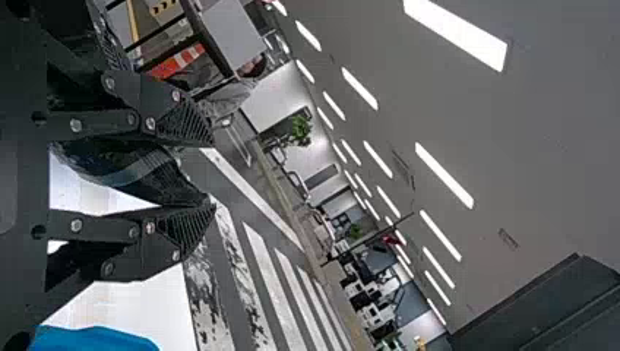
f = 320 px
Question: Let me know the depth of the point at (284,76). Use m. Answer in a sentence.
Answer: Its depth is about 9.13 meters.

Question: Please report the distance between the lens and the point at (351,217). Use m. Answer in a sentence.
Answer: The camera is 10.31 meters from the point at (351,217).

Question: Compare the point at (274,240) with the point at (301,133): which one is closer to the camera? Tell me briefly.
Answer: Closer: the point at (274,240)

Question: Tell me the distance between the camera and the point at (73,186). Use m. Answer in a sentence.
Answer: The depth is 0.43 meters.

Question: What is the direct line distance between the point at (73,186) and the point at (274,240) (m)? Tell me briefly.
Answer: About 4.72 meters, straight-line.

